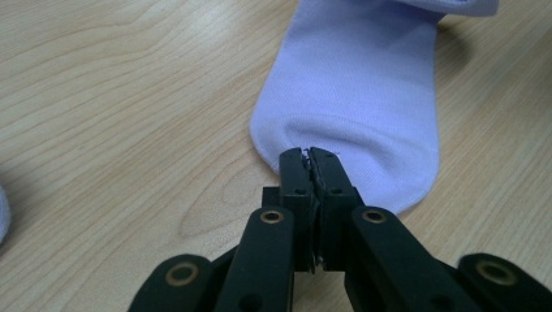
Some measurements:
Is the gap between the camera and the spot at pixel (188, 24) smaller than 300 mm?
Yes
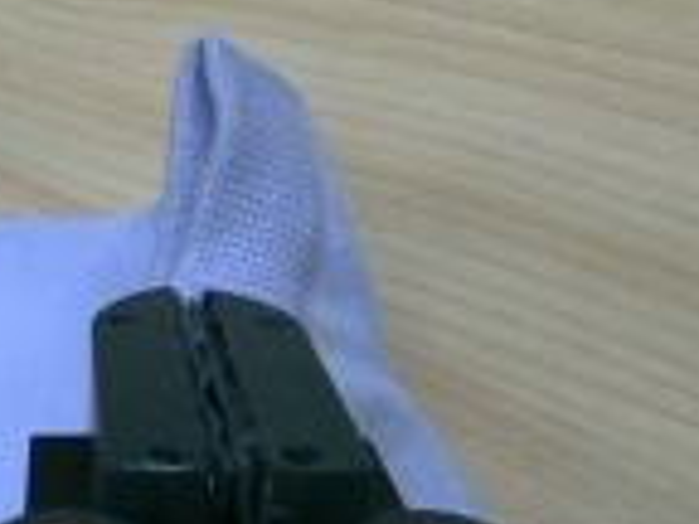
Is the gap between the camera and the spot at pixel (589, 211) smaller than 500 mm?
Yes
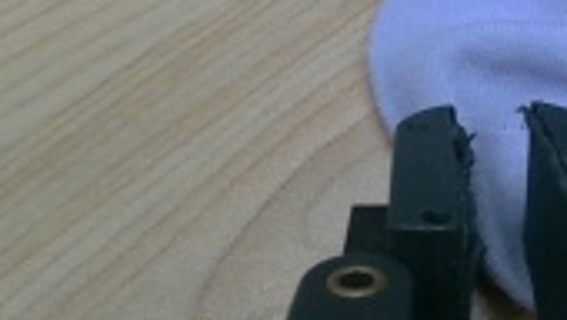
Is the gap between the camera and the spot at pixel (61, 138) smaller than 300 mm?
Yes
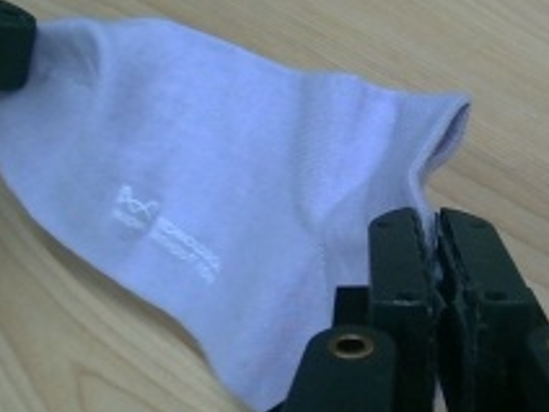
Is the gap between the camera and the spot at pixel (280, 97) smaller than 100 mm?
No
